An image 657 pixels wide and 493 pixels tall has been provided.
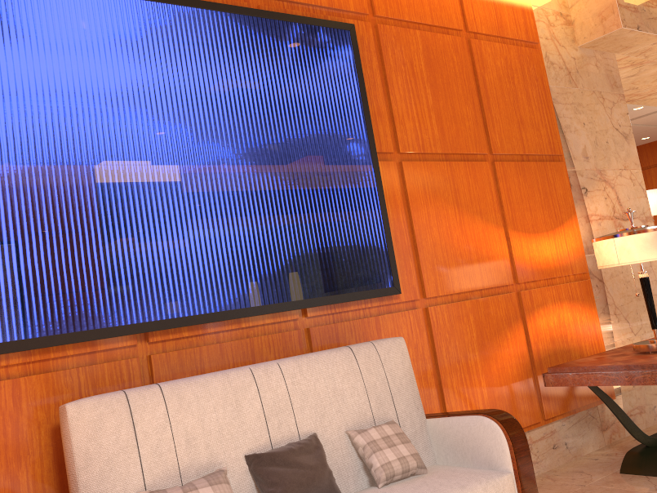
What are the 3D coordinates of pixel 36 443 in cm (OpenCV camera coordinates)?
(-103, 70, 255)

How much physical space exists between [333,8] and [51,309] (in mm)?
2209

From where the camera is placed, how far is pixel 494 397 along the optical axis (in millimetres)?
4087

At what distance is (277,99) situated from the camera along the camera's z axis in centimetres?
342

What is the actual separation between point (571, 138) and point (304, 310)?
272cm

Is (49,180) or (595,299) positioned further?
(595,299)

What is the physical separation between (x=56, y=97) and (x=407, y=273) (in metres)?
1.97

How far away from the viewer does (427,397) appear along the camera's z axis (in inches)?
148

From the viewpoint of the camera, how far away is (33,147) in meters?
2.65

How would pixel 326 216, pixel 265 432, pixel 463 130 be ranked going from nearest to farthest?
pixel 265 432 < pixel 326 216 < pixel 463 130

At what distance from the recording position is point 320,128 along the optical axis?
3556mm

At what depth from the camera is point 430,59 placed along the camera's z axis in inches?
167

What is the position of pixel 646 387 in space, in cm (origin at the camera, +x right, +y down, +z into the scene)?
(218, 96, 514)

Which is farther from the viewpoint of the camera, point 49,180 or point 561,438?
point 561,438

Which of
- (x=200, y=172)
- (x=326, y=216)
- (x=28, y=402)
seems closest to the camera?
(x=28, y=402)

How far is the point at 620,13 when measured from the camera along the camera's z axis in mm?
5143

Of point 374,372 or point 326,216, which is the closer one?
point 374,372

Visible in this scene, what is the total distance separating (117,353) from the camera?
2.81m

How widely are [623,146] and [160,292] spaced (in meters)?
4.05

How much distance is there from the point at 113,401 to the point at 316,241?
128cm

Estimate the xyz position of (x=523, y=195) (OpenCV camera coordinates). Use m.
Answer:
(1.22, -0.32, 4.58)

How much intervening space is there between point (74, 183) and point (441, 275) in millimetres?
2070

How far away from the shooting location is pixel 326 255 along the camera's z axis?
11.3 feet
